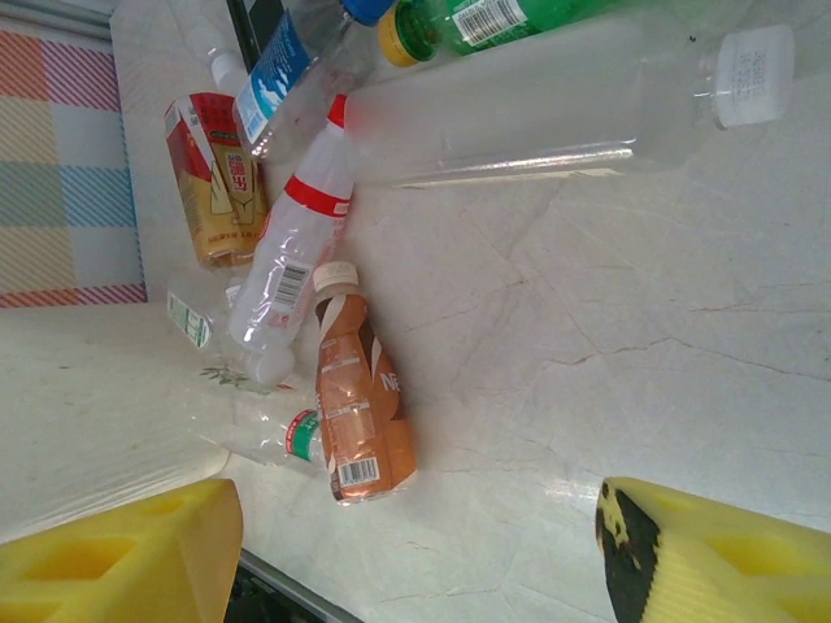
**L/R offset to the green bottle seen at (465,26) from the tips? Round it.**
2 cm right.

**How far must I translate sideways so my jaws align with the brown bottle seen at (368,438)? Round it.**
3 cm left.

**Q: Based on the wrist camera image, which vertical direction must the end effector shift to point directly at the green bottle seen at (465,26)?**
Up.

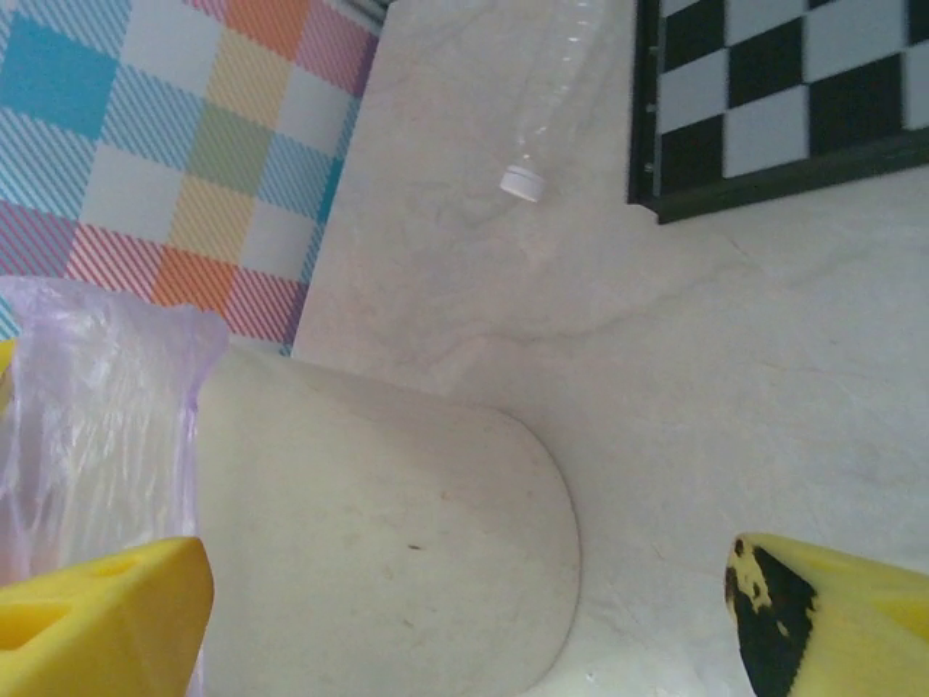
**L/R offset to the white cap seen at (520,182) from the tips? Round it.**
5 cm right.

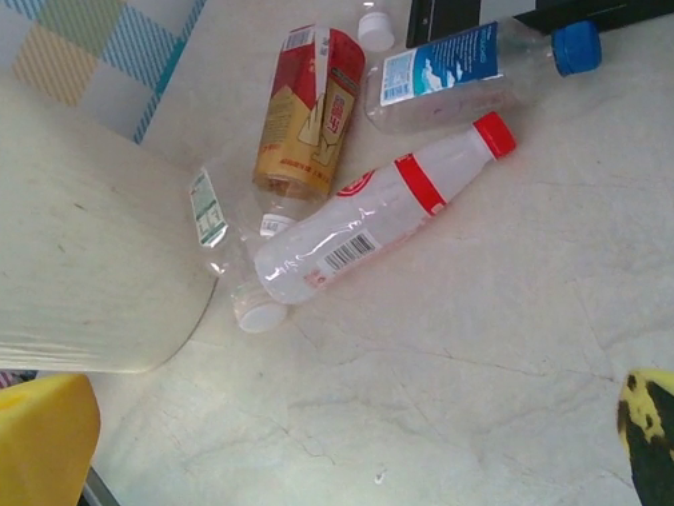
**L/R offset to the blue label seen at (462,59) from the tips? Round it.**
7 cm right.

